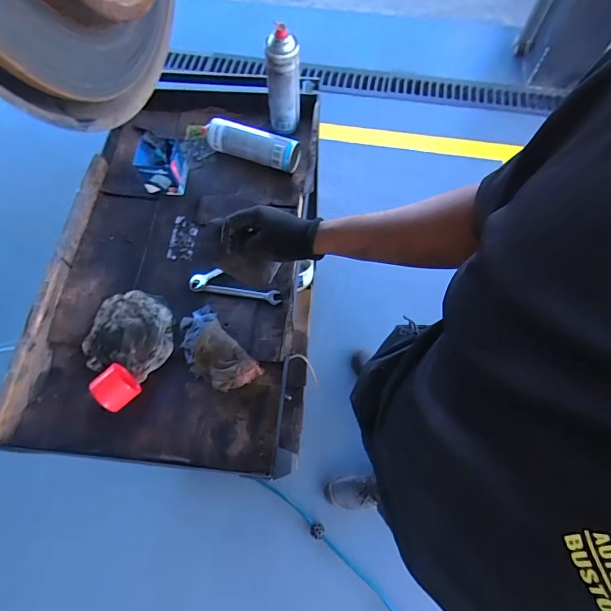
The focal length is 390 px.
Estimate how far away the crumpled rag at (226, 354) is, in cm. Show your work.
Edges: (183, 318), (242, 387)
True span: about 16.1 cm
Span in pixels = sqrt((242 - 183)^2 + (387 - 318)^2) = 91 px
Depth = focal length * true span / span in pixels = 390 * 16.1 / 91 = 69.0 cm
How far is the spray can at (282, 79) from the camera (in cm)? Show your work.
Edges: (282, 23), (285, 135)
True span: about 23.2 cm
Span in pixels = sqrt((285 - 282)^2 + (135 - 23)^2) = 112 px
Depth = focal length * true span / span in pixels = 390 * 23.2 / 112 = 80.8 cm
